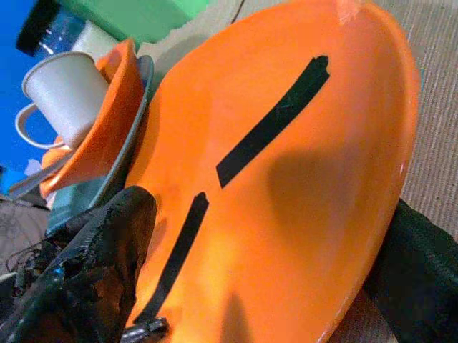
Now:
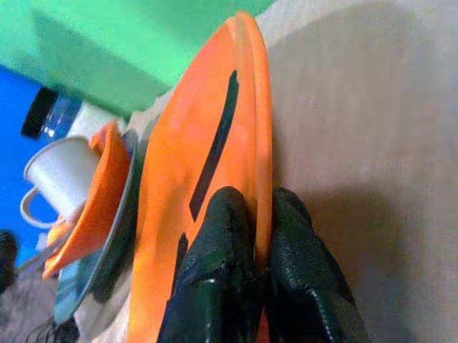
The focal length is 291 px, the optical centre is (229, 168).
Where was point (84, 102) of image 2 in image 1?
[87, 23]
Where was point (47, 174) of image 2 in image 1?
[48, 90]
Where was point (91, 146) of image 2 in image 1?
[98, 68]
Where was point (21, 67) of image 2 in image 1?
out of view
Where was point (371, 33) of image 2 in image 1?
out of view
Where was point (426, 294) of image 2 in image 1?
out of view
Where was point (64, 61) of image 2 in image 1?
out of view
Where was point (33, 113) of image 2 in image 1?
[30, 25]
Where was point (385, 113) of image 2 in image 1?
out of view
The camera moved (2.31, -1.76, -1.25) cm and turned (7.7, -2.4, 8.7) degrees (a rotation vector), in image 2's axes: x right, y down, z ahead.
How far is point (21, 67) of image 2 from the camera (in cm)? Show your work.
Match in image 1: out of view, so can't triangulate
Depth by eye: about 47.1 cm
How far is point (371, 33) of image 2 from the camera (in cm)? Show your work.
Match in image 1: out of view, so can't triangulate
Depth by eye: about 14.6 cm
